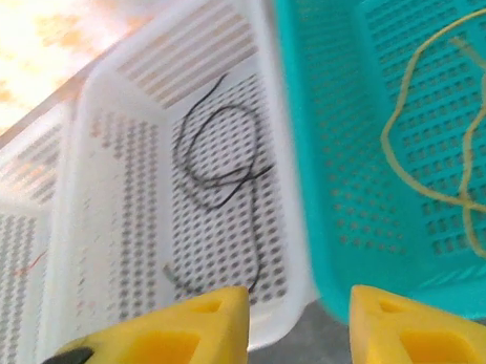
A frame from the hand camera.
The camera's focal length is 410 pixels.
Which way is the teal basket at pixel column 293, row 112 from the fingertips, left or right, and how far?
0.4 cm left
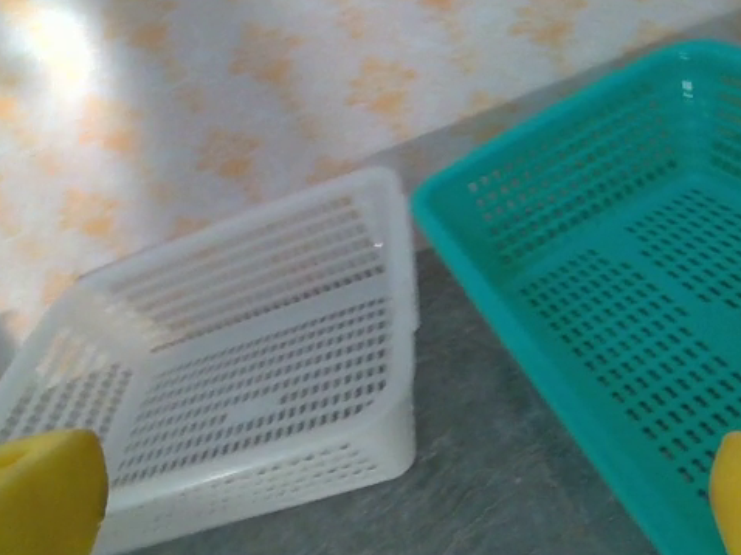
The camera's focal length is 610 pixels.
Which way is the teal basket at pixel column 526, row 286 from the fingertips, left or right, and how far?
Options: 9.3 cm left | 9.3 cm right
9.3 cm right
